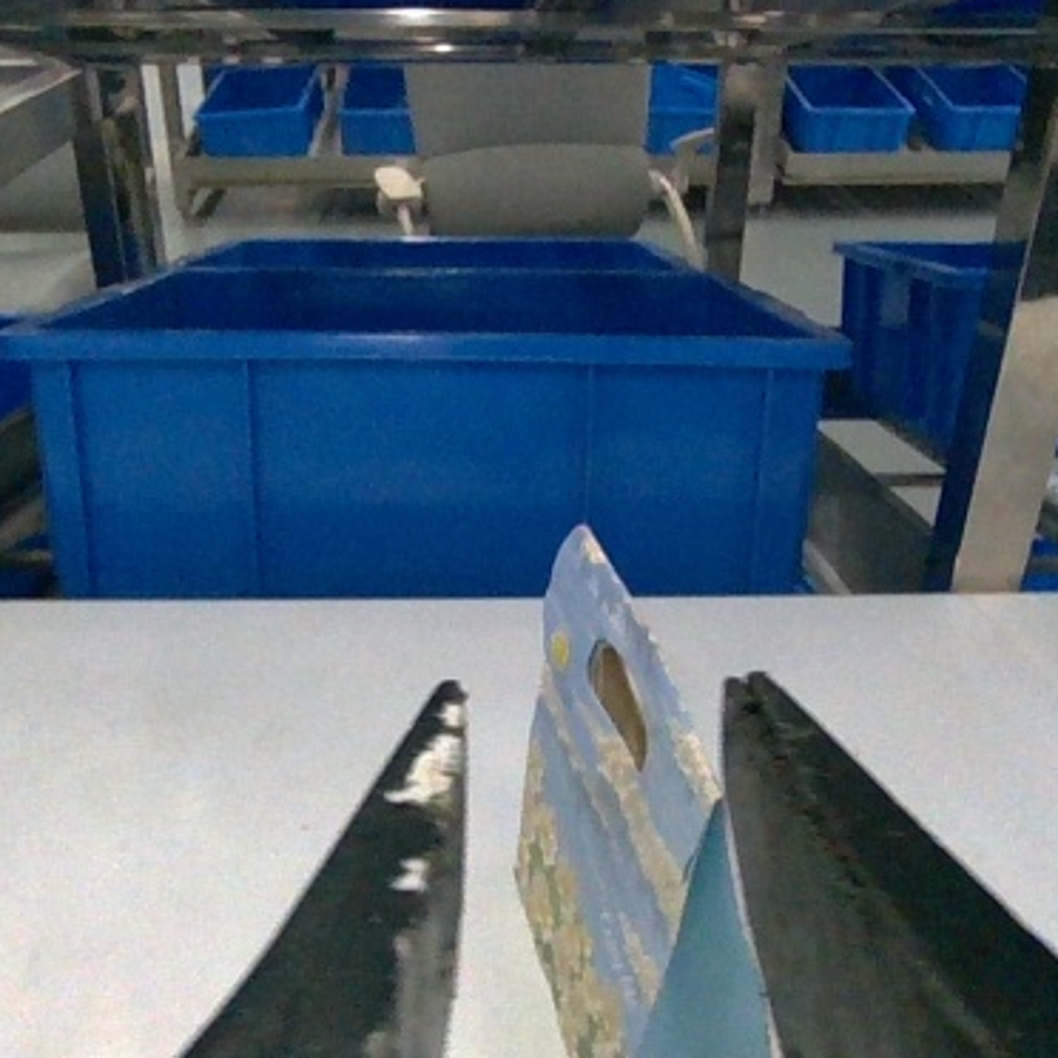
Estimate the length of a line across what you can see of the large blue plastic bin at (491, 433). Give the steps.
Physical size ~ 43.9 cm
Edge pixels: (41, 433), (814, 433)
Size in the image = 814 - 41 = 773 px
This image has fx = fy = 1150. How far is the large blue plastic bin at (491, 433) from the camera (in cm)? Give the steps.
Distance from the camera = focal length * physical size / size in the image = 1150 * 43.9 / 773 = 65.3 cm
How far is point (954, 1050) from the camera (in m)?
0.06
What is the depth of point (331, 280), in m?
0.97
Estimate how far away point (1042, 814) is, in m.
0.47
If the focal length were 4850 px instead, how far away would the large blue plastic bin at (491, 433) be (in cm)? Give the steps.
Distance from the camera = focal length * physical size / size in the image = 4850 * 43.9 / 773 = 275.4 cm
